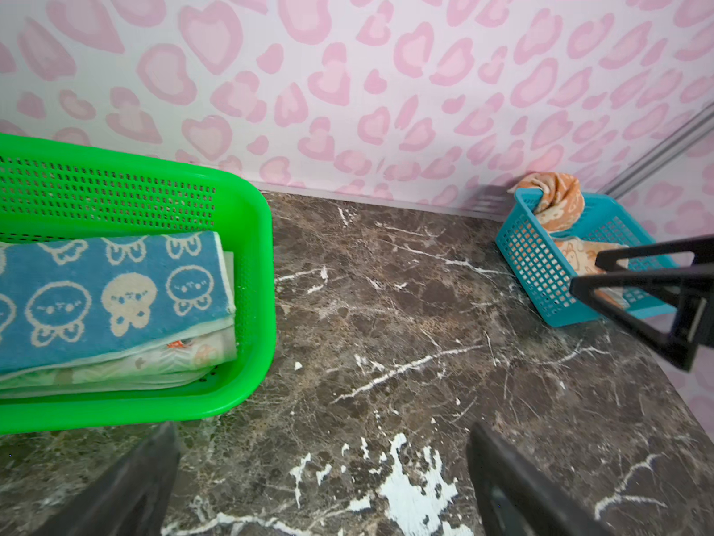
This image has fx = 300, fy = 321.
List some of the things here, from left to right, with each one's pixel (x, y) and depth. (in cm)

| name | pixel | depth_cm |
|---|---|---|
| blue plastic basket | [545, 274] | 53.4 |
| orange cloth | [562, 204] | 58.4 |

